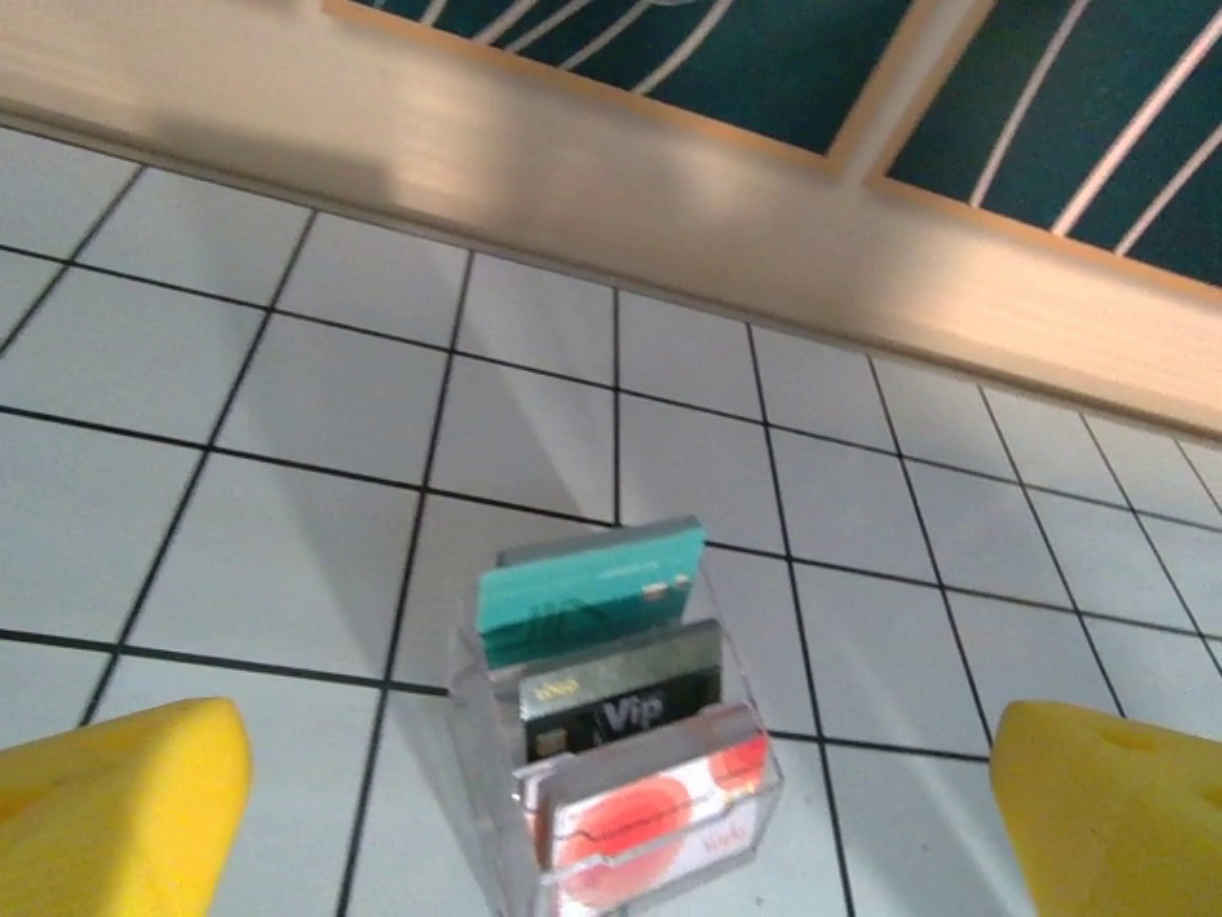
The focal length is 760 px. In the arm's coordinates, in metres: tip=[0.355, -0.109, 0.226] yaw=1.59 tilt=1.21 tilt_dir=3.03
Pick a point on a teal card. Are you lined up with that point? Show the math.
Teal card: at (583, 597)
Going straight down, the gripper lands: below the image
Gap right in the image ≈ 0.040 m
Gap up in the image ≈ 0.117 m
Image right, in the arm's axes = (cos(yaw), sin(yaw)) = (cos(1.59), sin(1.59)) = (-0.019, 1.000)
Image up, in the arm's axes = (-sin(yaw), cos(yaw)) = (-1.000, -0.019)
Move = gap right × image right + gap up × image up = 0.040 × (-0.019, 1.000) + 0.117 × (-1.000, -0.019) = (-0.118, 0.038) m
Goal = tip + move = (0.355, -0.109) + (-0.118, 0.038) = (0.237, -0.071) m
Length of the move = √((-0.118)² + 0.038²) = 0.124 m
Lined up (within 0.02 m)? 0.124 ≥ 0.02, so no
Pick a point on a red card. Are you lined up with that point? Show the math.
Red card: at (659, 822)
Going straight down, the gripper lands: below the image
Gap right in the image ≈ 0.078 m
Gap up in the image ≈ 0.046 m
Image right, in the arm's axes = (cos(yaw), sin(yaw)) = (cos(1.59), sin(1.59)) = (-0.019, 1.000)
Image up, in the arm's axes = (-sin(yaw), cos(yaw)) = (-1.000, -0.019)
Move = gap right × image right + gap up × image up = 0.078 × (-0.019, 1.000) + 0.046 × (-1.000, -0.019) = (-0.047, 0.077) m
Goal = tip + move = (0.355, -0.109) + (-0.047, 0.077) = (0.308, -0.032) m
Length of the move = √((-0.047)² + 0.077²) = 0.090 m
Lined up (within 0.02 m)? 0.090 ≥ 0.02, so no
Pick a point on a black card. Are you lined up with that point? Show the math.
Black card: at (621, 711)
Going straight down, the gripper lands: below the image
Gap right in the image ≈ 0.062 m
Gap up in the image ≈ 0.082 m
Image right, in the arm's axes = (cos(yaw), sin(yaw)) = (cos(1.59), sin(1.59)) = (-0.019, 1.000)
Image up, in the arm's axes = (-sin(yaw), cos(yaw)) = (-1.000, -0.019)
Move = gap right × image right + gap up × image up = 0.062 × (-0.019, 1.000) + 0.082 × (-1.000, -0.019) = (-0.083, 0.060) m
Goal = tip + move = (0.355, -0.109) + (-0.083, 0.060) = (0.272, -0.049) m
Length of the move = √((-0.083)² + 0.060²) = 0.102 m
Lined up (within 0.02 m)? 0.102 ≥ 0.02, so no
